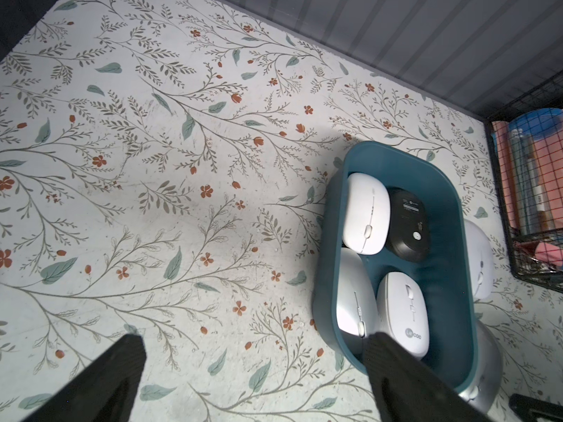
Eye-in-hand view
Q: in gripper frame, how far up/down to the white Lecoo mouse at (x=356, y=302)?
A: Move the gripper 0.117 m down.
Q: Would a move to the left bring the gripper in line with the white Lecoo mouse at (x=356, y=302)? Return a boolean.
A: false
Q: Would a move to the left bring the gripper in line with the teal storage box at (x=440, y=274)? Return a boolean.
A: false
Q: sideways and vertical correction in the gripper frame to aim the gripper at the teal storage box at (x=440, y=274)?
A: It's 0.233 m right and 0.110 m down in the gripper's frame.
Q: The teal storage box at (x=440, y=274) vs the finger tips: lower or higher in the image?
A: In the image, the teal storage box at (x=440, y=274) appears higher than the finger tips.
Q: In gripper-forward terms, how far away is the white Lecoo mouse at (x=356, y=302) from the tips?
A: 0.130 m or so.
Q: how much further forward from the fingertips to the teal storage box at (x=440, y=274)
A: Close to 0.164 m.
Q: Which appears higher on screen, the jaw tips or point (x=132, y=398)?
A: The jaw tips are higher in the picture.
